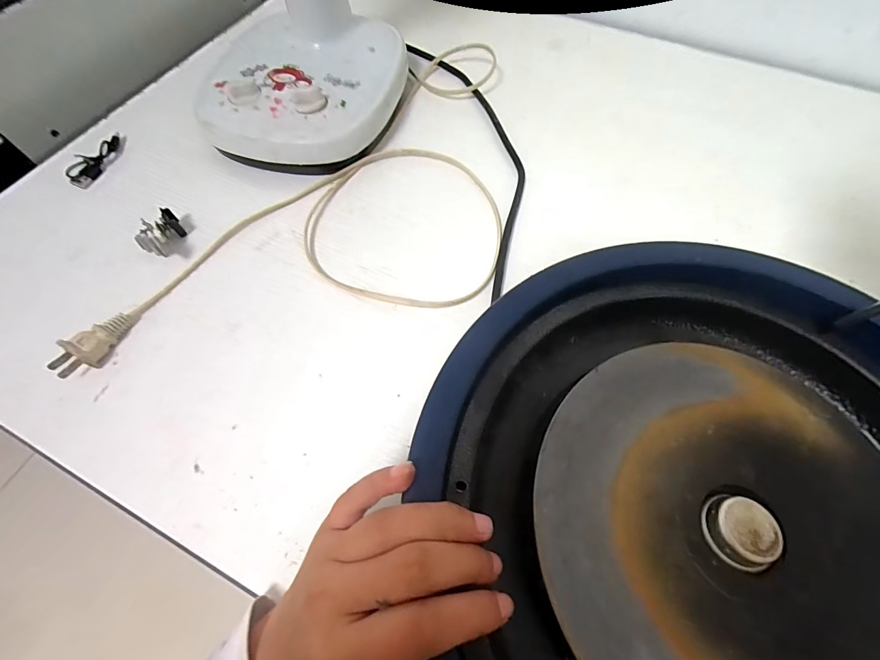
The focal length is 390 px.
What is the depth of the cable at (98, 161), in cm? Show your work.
Edges: (118, 133), (71, 184)
Actual size ≈ 6.8 cm
Size in pixels = √((118 − 71)² + (184 − 133)²) = 69 px
Distance from the camera = focal length × actual size / size in pixels = 390 × 6.8 / 69 = 38.4 cm
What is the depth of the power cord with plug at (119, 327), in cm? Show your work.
Edges: (60, 377), (492, 49)
Actual size ≈ 52.0 cm
Size in pixels = √((492 − 60)² + (377 − 49)²) = 542 px
Distance from the camera = focal length × actual size / size in pixels = 390 × 52.0 / 542 = 37.4 cm
